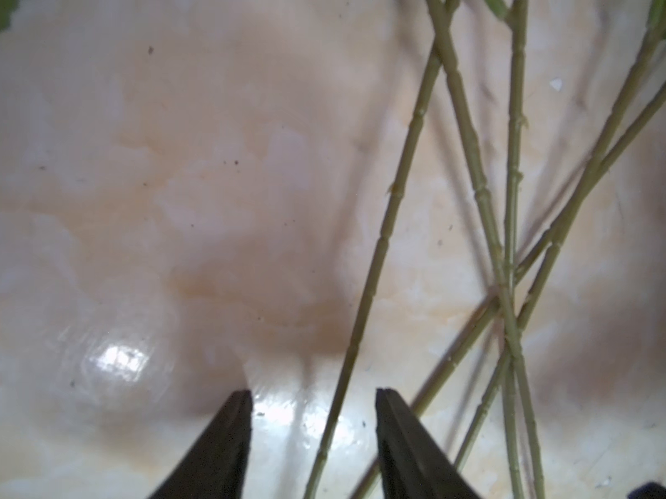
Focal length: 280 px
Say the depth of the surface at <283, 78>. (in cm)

9 cm

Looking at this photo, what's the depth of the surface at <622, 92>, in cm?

14 cm

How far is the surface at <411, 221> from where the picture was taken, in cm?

11 cm

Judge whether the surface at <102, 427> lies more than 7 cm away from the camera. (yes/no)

yes

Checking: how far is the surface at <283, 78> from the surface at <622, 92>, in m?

0.16 m

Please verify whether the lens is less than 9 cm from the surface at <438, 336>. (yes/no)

no

